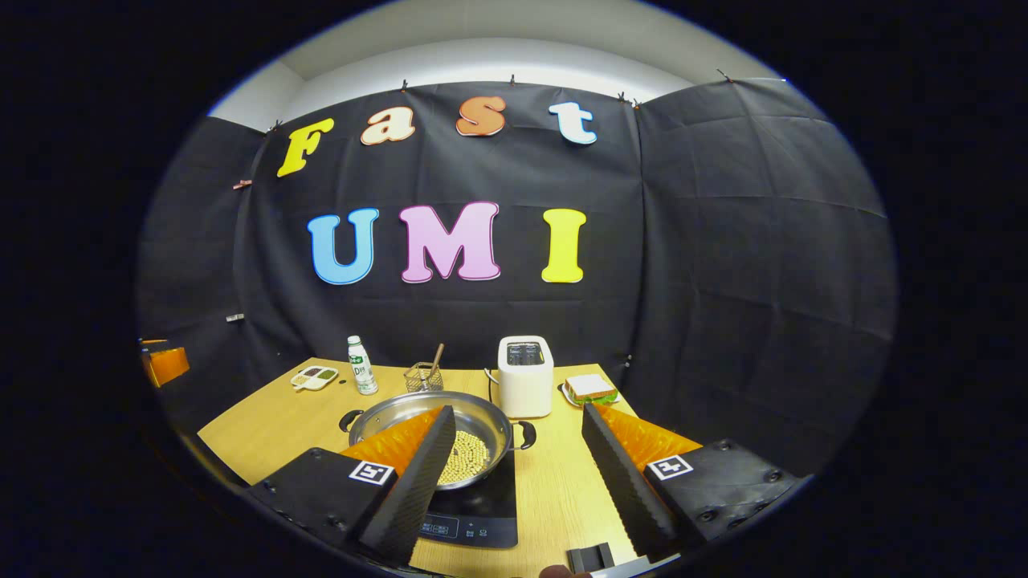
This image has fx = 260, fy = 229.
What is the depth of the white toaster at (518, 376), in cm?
57.9
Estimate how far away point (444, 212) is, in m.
0.90
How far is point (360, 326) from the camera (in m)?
0.92
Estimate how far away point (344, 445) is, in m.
0.39
